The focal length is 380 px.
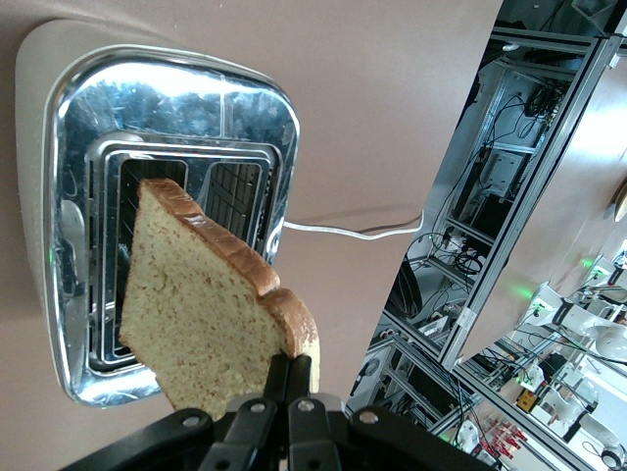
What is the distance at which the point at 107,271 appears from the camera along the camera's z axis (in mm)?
222

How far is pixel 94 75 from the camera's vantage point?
173mm

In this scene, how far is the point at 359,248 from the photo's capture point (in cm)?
68.8

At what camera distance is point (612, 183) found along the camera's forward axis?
166.7cm

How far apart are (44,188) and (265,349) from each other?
13.7 centimetres

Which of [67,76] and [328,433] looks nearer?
[328,433]

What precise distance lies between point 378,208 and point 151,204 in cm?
51.0

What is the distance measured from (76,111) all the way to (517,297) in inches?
67.92

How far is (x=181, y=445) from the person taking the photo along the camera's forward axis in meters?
0.10

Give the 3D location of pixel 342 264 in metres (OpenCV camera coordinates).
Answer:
(0.047, 0.049, 0.679)

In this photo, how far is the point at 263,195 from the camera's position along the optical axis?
27.1 centimetres

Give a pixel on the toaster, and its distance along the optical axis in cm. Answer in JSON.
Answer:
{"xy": [69, 196], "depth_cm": 19.0}

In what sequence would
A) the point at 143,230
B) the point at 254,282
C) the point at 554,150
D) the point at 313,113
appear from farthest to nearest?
the point at 554,150 > the point at 313,113 > the point at 143,230 > the point at 254,282

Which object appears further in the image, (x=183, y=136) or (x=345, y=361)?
(x=345, y=361)

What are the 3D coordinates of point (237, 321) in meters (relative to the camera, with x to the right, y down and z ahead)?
(-0.034, 0.037, 0.166)

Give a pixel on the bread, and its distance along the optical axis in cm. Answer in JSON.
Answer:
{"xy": [201, 325], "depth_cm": 18.4}

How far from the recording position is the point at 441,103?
2.098ft

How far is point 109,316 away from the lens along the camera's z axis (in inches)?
9.35

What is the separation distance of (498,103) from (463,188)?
478mm
